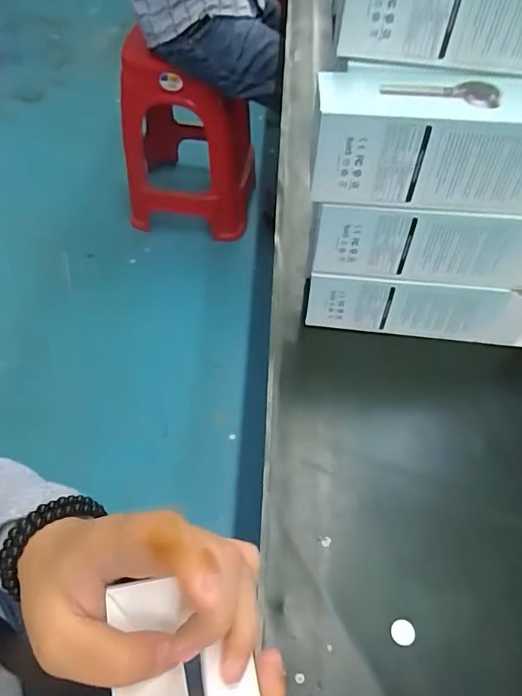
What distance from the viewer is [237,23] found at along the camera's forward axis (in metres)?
1.246

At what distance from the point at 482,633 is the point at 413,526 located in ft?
0.262

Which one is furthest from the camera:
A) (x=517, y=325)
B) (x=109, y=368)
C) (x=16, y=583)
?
(x=109, y=368)

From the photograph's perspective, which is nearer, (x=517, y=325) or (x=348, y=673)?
(x=348, y=673)

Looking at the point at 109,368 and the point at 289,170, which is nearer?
the point at 289,170

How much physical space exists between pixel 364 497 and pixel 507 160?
0.248 metres

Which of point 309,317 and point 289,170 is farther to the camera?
point 289,170

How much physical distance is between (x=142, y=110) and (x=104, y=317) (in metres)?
0.800

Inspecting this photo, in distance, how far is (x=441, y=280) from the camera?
0.395 m

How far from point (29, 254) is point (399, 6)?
1.757 meters

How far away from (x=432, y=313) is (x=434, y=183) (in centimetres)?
11.5

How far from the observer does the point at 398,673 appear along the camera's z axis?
0.266 metres

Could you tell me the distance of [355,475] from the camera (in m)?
0.359

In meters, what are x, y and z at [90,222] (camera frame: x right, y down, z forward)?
(-0.589, -0.415, 1.760)

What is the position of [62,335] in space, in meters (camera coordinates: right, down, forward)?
(-0.790, -0.029, 1.951)

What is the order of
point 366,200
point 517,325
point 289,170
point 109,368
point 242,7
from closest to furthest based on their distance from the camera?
point 366,200, point 517,325, point 289,170, point 242,7, point 109,368

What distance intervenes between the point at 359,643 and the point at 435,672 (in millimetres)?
48

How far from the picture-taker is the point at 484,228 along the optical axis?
0.365 meters

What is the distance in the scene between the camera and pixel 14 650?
1.087 ft

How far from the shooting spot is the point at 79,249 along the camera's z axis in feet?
5.962

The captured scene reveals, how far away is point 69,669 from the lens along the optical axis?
0.168 meters

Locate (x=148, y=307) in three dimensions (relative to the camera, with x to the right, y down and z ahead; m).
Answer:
(-0.442, -0.140, 1.953)

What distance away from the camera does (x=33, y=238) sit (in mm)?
1805
